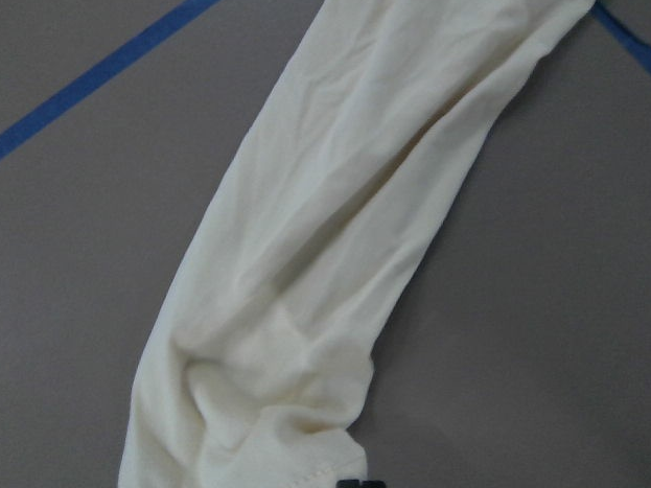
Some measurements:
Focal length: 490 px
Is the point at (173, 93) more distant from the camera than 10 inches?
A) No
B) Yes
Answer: A
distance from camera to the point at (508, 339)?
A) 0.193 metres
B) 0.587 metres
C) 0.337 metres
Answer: A
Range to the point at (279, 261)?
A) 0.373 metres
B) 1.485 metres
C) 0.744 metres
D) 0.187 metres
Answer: D
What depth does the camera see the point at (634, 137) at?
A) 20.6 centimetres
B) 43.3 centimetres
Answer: A
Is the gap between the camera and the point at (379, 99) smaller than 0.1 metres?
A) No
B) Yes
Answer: A
